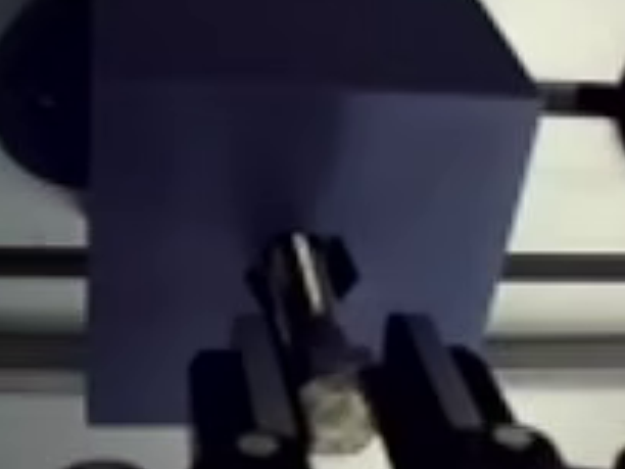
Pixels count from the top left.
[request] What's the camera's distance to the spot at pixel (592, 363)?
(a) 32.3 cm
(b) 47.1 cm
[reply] a
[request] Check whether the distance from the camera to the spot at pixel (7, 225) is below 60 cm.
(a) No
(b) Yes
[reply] b
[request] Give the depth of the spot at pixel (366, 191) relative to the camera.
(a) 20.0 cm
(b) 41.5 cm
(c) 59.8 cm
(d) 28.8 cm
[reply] a
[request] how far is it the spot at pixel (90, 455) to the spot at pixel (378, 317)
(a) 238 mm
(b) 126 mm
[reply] b
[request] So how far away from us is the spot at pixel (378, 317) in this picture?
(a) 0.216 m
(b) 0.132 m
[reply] a
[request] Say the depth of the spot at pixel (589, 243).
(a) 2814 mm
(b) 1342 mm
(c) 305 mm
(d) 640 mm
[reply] c
